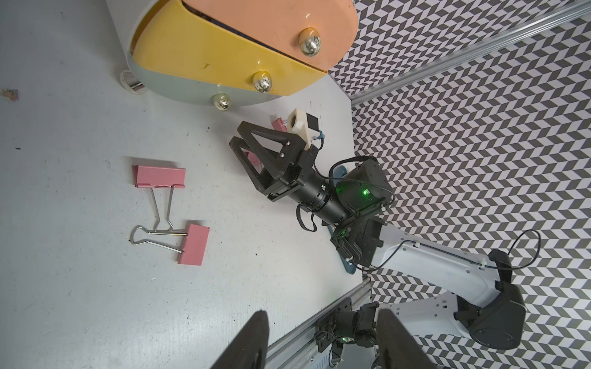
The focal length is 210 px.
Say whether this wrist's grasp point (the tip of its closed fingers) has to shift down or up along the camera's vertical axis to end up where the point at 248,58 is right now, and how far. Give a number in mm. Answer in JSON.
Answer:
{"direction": "up", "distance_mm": 181}

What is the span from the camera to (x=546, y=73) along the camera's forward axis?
60.4 cm

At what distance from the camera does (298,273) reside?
1.609ft

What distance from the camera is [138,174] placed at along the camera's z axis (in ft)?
0.80

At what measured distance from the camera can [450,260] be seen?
321 mm

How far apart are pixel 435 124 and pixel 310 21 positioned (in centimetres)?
73.6

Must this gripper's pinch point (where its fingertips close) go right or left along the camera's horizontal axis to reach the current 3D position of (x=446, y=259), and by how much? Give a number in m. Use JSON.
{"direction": "right", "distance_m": 0.205}

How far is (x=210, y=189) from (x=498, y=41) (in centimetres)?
94.0

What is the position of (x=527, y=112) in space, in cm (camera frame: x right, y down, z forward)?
(64.2, -24.6, 62.3)

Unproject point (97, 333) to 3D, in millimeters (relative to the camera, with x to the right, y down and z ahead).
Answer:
(-223, 129, 212)

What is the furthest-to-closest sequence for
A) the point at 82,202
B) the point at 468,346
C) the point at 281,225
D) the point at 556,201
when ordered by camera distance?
1. the point at 468,346
2. the point at 556,201
3. the point at 281,225
4. the point at 82,202

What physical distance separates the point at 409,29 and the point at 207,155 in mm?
674

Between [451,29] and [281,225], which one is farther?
[451,29]

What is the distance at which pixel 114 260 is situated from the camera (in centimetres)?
22.8

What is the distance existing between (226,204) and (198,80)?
0.18 m

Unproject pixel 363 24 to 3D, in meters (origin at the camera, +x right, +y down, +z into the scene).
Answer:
(0.141, -0.462, 0.584)

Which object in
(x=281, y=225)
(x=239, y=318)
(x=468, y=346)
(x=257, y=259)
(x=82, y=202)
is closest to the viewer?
(x=82, y=202)

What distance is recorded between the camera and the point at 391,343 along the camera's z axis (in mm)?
74

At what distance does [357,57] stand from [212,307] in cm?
77.3

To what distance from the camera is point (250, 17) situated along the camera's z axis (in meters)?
0.16

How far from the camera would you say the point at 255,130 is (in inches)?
10.87

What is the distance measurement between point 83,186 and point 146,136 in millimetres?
84

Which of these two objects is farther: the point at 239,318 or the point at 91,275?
the point at 239,318

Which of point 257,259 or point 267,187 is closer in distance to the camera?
point 267,187

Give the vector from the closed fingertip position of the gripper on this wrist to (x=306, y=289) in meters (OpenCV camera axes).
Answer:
(-0.019, 0.160, 0.414)

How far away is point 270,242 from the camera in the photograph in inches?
16.77

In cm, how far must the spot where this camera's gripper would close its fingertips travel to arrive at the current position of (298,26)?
21.1
